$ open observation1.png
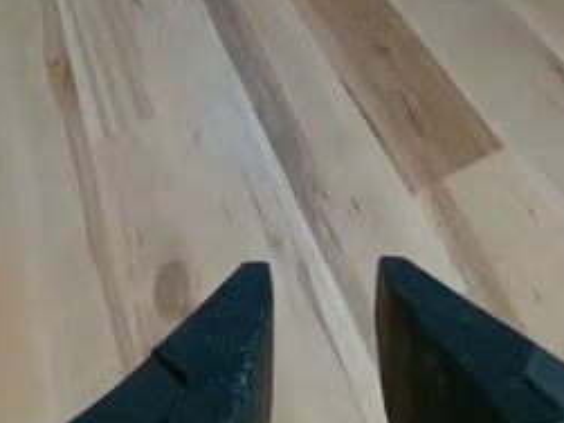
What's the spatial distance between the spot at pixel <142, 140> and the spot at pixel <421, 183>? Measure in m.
Approximately 0.148 metres.
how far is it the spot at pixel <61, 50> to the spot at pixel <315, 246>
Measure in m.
Approximately 0.231 metres.
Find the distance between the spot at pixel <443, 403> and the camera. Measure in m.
Approximately 0.078 metres.
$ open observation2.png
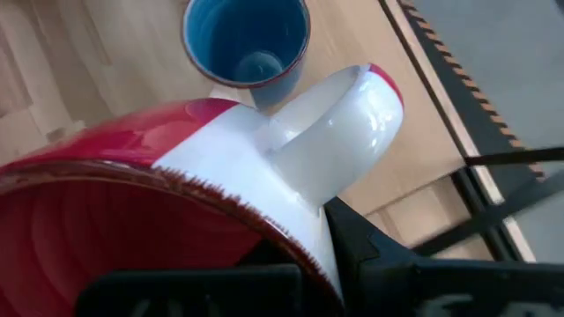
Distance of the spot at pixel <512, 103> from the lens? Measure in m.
Approximately 1.035 metres.
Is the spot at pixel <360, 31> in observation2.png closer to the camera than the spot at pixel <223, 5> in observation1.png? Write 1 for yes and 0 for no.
1
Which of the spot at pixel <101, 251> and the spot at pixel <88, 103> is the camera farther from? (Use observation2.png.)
The spot at pixel <88, 103>.
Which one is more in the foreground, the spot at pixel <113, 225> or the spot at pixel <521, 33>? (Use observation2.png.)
The spot at pixel <113, 225>.
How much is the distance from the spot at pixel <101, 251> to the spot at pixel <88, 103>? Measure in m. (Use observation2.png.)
Approximately 0.300 metres.
